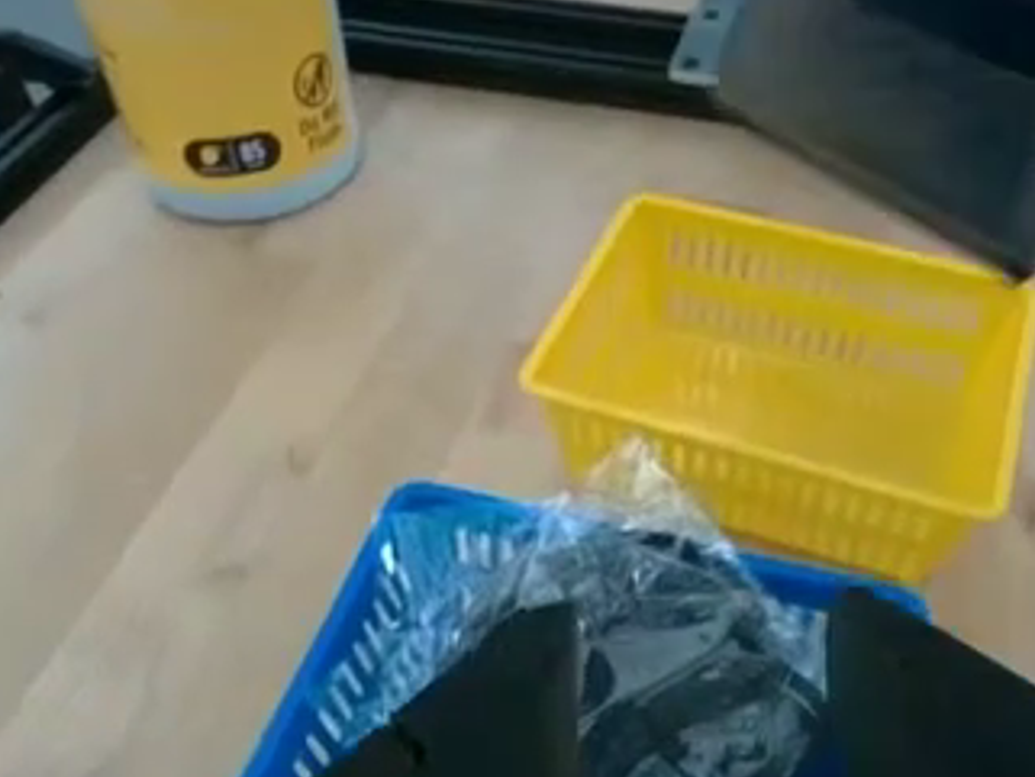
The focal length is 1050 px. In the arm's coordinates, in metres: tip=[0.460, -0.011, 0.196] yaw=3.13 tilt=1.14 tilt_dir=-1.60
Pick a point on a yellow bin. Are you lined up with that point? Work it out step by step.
Yellow bin: at (801, 378)
Where the gripper would land, going straight down: below the image
Gap right in the image ≈ 0.071 m
Gap up in the image ≈ 0.237 m
Image right, in the arm's axes = (cos(yaw), sin(yaw)) = (cos(3.13), sin(3.13)) = (-1.000, 0.012)
Image up, in the arm's axes = (-sin(yaw), cos(yaw)) = (-0.012, -1.000)
Move = gap right × image right + gap up × image up = 0.071 × (-1.000, 0.012) + 0.237 × (-0.012, -1.000) = (-0.074, -0.236) m
Target = tip + move = (0.460, -0.011) + (-0.074, -0.236) = (0.386, -0.247) m
Length of the move = √((-0.074)² + (-0.236)²) = 0.247 m
Lined up (within 0.02 m)? 0.247 ≥ 0.02, so no
